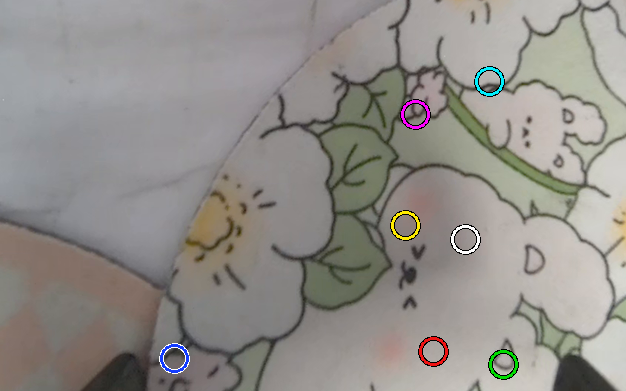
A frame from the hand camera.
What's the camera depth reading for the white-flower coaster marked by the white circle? about 11.4 centimetres
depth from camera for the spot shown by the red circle about 11.7 centimetres
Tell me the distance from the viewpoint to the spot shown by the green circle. about 12.3 centimetres
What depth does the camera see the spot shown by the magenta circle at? about 10.5 centimetres
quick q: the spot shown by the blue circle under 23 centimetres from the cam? yes
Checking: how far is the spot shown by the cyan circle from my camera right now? about 10.7 centimetres
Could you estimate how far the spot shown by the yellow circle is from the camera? about 11.0 centimetres
